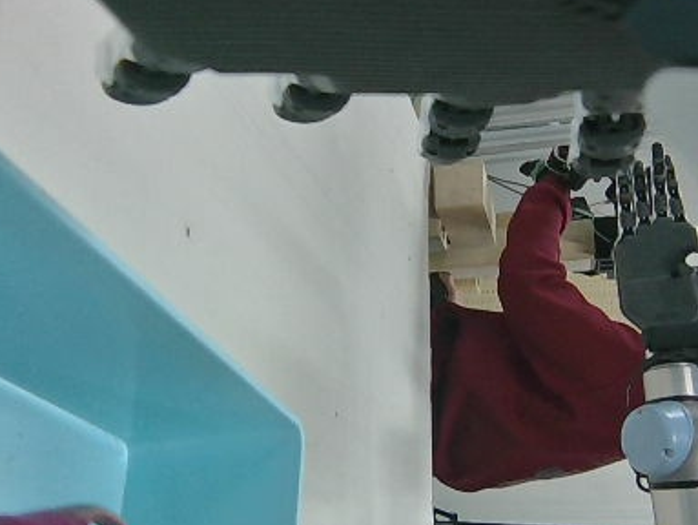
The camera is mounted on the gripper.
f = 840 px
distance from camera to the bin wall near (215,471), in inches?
18in, roughly.

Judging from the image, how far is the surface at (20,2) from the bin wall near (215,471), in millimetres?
257mm

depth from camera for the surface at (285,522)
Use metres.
The depth is 0.44m.

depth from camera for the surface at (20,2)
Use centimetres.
Looks like 42cm.

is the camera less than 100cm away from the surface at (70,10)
Yep

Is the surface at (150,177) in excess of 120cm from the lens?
Nope

